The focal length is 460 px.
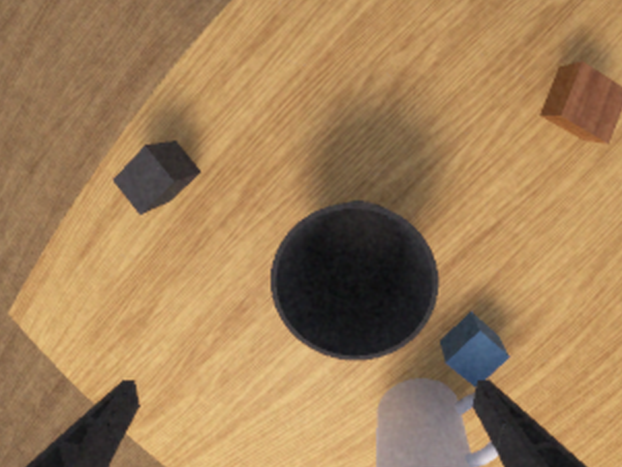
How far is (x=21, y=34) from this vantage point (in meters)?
1.235

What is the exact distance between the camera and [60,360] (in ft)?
1.215

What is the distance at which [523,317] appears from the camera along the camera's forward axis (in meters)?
0.302

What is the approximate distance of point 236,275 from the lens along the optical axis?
1.059 ft

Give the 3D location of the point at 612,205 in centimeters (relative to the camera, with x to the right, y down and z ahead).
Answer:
(21.3, -2.1, 27.3)

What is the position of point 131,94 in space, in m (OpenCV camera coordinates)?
(-0.535, -0.418, 1.242)

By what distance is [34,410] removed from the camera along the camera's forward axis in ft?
5.392

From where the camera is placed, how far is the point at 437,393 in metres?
0.305

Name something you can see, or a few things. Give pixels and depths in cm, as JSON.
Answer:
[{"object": "mug", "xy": [418, 447], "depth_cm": 24.9}, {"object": "cube", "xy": [585, 102], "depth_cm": 22.7}, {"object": "cup", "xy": [354, 282], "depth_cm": 30.8}, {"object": "block", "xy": [156, 176], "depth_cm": 26.3}]

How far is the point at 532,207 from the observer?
0.927 feet

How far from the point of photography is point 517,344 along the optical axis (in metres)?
0.307

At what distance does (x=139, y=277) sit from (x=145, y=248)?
0.025m
